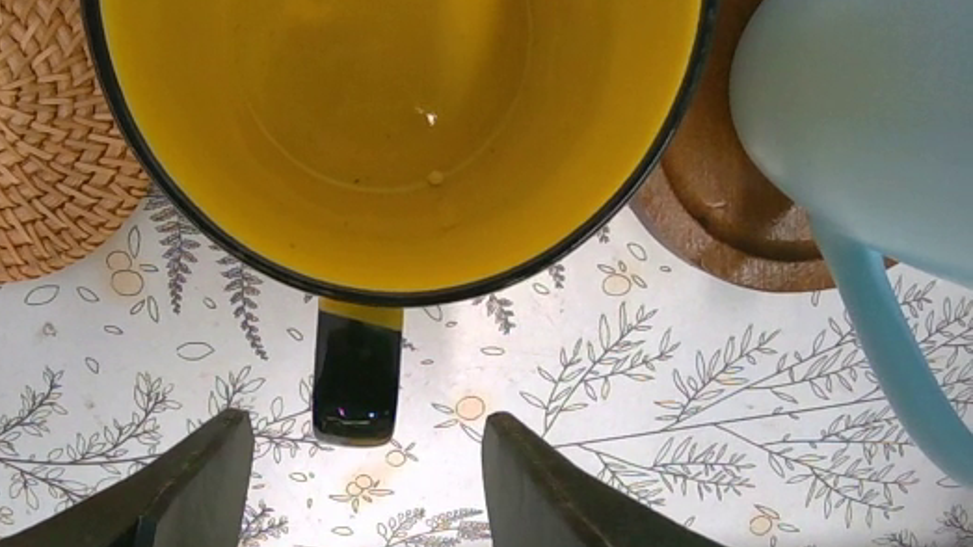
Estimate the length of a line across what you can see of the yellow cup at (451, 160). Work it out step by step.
Real size ≈ 7.1 cm
Opposite edges: (142, 160), (655, 160)
Size in the image = 655 − 142 = 513 px
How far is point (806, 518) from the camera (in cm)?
23.6
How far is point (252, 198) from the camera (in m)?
0.126
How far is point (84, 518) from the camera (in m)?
0.089
